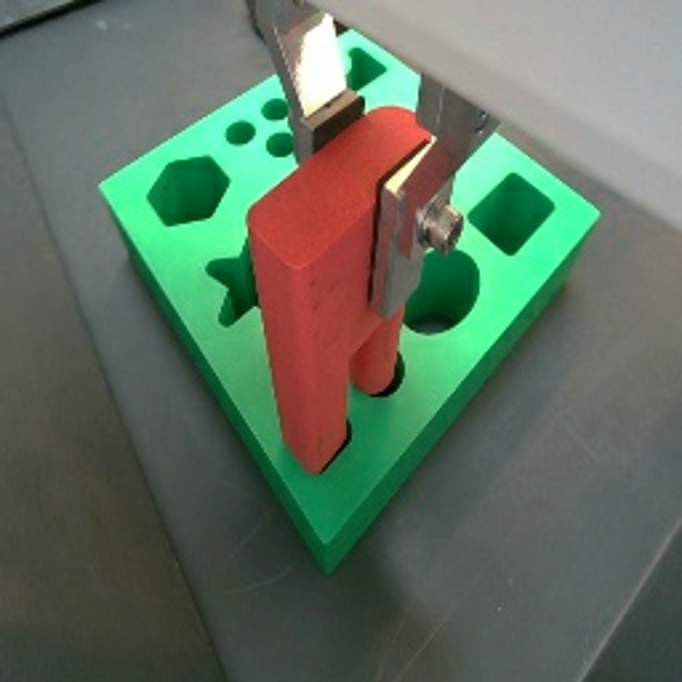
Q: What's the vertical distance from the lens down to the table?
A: around 0.229 m
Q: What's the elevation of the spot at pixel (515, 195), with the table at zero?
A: around 0.038 m
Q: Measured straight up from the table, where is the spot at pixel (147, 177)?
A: around 0.050 m
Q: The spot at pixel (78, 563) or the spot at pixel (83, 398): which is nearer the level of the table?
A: the spot at pixel (83, 398)
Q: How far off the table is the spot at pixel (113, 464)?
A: around 0.020 m
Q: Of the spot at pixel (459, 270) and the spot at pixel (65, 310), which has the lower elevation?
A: the spot at pixel (65, 310)
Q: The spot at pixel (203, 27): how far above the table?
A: around 0.000 m
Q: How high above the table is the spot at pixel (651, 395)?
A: around 0.000 m
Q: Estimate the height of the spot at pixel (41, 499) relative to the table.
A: around 0.049 m
